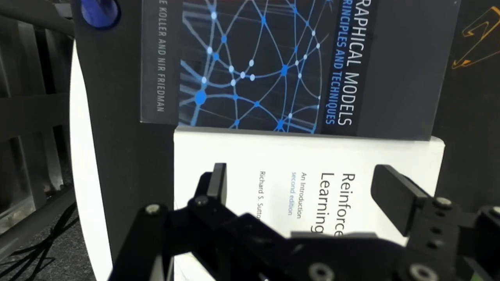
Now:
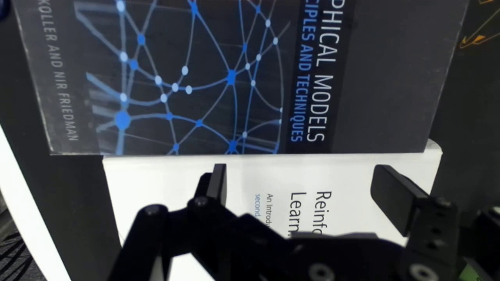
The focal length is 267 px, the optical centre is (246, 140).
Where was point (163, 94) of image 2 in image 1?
[233, 79]
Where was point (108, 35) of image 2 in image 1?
[201, 35]
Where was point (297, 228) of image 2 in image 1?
[325, 207]
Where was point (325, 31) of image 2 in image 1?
[353, 41]
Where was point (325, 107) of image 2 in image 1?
[353, 97]
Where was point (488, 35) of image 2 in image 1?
[473, 60]
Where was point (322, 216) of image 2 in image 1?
[346, 197]
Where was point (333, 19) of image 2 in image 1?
[359, 33]
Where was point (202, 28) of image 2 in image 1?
[267, 34]
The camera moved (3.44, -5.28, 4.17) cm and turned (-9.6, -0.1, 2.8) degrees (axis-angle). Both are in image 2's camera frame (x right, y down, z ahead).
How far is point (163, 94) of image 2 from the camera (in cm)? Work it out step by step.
Same point in image 1: (233, 79)
Lens distortion: small
With the camera's turn undone = (233, 79) rotated by (9.6, 0.1, -2.8) degrees = (229, 30)
Shift in x = 229 - 163 = 66 px
Pixels from centre = 229 - 246 = -17 px
Depth = (focal length * move right - pixels from centre * move ahead) / shift = (267 * 3.44 - (-17) * 4.17) / 66 = (918.48 - (-70.89)) / 66 = 989.37 / 66 = 15.0 cm
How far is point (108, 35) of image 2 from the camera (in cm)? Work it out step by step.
Same point in image 1: (201, 35)
Lens distortion: small
With the camera's turn undone = (201, 35) rotated by (9.6, 0.1, -2.8) degrees = (191, -18)
Shift in x = 191 - 108 = 83 px
Pixels from centre = 191 - 246 = -55 px
Depth = (focal length * move right - pixels from centre * move ahead) / shift = (267 * 3.44 - (-55) * 4.17) / 83 = (918.48 - (-229.35)) / 83 = 1147.83 / 83 = 13.8 cm
